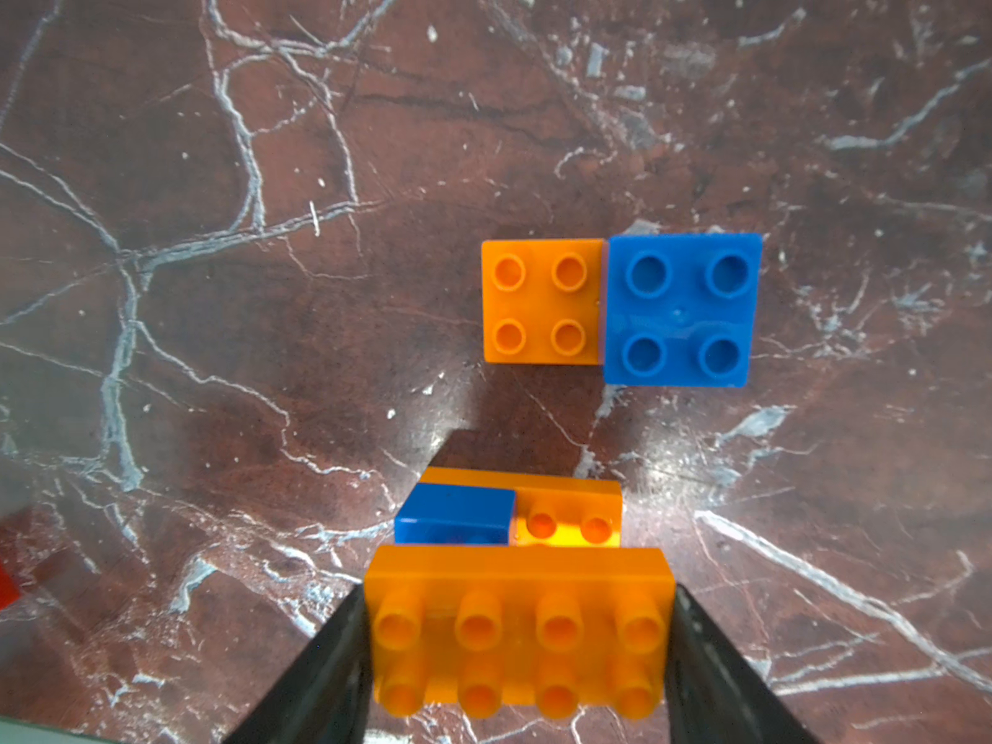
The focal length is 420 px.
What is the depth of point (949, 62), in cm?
10.1
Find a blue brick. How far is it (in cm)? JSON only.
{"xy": [680, 283], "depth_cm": 9.0}
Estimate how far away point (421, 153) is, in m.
0.120
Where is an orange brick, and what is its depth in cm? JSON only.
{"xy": [498, 626], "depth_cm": 8.2}
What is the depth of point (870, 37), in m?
0.102
